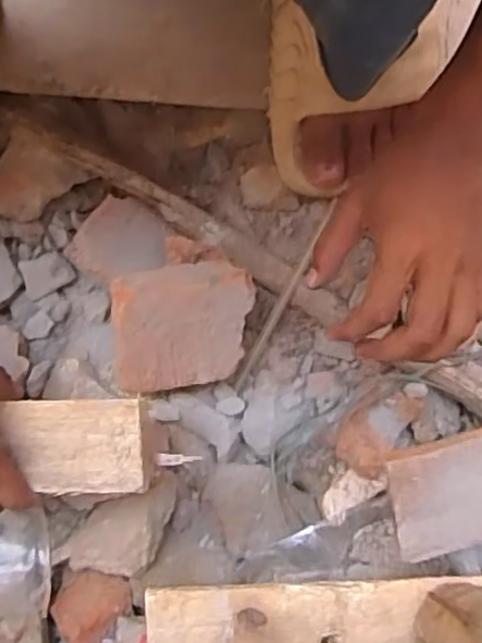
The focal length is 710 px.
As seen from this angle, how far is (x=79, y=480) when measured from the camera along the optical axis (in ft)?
1.45

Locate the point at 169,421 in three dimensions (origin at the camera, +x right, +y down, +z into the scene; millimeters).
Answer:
(-54, 73, 534)

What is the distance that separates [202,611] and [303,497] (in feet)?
0.42

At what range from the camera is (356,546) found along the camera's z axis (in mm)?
519

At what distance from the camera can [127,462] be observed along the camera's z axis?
44.2cm

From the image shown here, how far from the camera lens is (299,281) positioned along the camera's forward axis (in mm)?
543

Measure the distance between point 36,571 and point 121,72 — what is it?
0.37 meters

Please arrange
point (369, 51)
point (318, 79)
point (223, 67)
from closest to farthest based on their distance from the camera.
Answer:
1. point (369, 51)
2. point (318, 79)
3. point (223, 67)

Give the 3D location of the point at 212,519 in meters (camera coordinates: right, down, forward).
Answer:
(-0.022, 0.144, 0.533)

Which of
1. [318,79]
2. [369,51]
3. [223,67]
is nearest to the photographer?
[369,51]

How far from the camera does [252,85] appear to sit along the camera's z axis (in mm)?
528

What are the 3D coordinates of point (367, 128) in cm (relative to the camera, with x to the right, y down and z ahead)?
(9.2, -14.2, 51.1)

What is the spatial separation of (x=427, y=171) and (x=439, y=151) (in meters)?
0.01

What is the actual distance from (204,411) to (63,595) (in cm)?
16.3

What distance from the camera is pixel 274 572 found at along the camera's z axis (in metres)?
0.52

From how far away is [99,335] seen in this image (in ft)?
1.82

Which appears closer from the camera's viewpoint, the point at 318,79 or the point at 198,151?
the point at 318,79

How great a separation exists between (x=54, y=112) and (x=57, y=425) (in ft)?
0.80

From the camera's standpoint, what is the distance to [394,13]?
0.33 m

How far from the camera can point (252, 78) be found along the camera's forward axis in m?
0.53

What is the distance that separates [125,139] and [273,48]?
141mm
